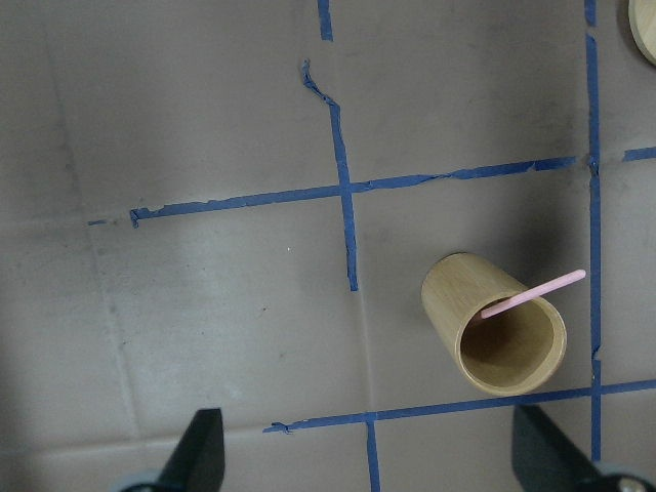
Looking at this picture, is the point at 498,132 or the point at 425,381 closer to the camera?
the point at 498,132

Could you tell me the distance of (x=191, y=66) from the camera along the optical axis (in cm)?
42.7

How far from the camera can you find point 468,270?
405mm

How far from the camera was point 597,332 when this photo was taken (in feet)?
1.567

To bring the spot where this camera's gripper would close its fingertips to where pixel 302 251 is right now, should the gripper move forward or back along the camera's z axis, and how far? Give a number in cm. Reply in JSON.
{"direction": "forward", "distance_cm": 30.0}

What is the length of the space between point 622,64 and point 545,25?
8.0cm

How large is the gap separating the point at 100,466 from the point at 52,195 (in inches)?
11.50

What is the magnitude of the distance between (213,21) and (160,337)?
0.306 meters

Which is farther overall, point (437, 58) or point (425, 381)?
point (425, 381)

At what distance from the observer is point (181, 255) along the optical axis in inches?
18.13

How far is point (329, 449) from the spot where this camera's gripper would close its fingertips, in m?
0.378

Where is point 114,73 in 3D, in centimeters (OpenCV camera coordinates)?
(-19.9, -15.4, 42.8)

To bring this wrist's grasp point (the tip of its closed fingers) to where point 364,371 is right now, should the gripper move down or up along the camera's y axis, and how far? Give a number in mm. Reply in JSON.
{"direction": "down", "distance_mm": 72}

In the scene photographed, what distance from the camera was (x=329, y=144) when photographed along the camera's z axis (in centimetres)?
44.0

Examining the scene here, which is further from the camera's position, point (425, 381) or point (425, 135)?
point (425, 381)

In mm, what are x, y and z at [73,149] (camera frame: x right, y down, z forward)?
(-243, -87, 441)

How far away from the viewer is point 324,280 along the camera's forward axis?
46.6 cm

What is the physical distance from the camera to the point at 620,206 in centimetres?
45.2

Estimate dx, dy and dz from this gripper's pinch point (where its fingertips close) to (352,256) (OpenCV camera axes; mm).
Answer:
(7, -46, 301)

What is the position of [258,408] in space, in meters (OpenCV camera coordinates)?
(-0.078, 0.173, 0.493)

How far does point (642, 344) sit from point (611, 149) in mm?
203

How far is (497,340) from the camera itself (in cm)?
42.5

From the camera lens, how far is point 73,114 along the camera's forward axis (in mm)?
435

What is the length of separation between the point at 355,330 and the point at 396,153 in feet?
0.587

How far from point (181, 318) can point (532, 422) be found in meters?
0.400
